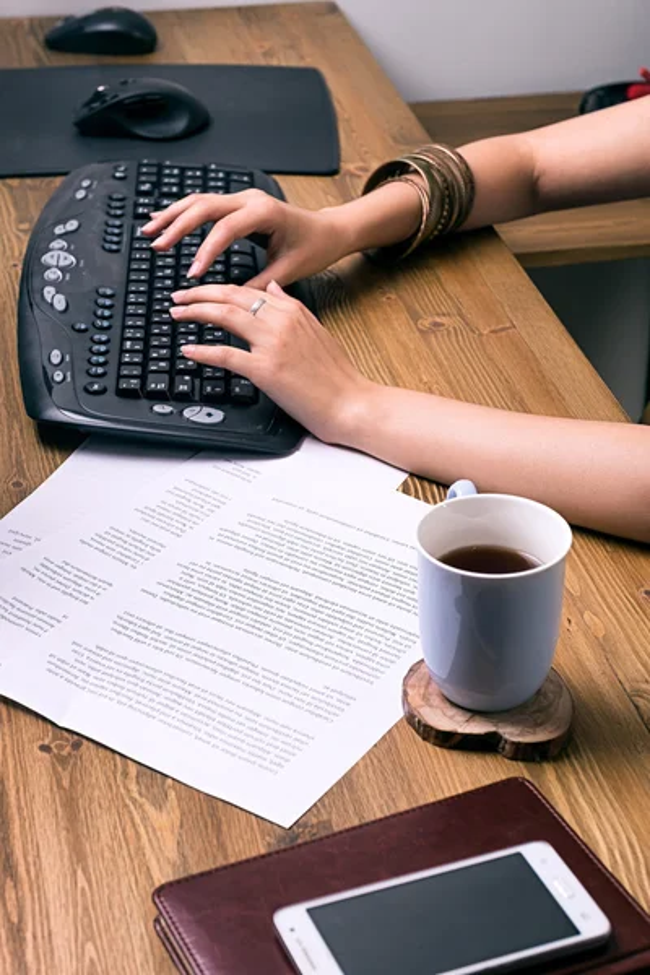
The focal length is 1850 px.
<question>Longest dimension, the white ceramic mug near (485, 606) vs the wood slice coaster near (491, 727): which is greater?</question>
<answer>In real life, the white ceramic mug.</answer>
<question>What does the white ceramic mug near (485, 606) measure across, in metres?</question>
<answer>Looks like 0.08 m.</answer>
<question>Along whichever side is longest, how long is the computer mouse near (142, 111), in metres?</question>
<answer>It comes to about 0.13 m.</answer>
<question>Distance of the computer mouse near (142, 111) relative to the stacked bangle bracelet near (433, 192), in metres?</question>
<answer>Estimated: 0.36 m.</answer>
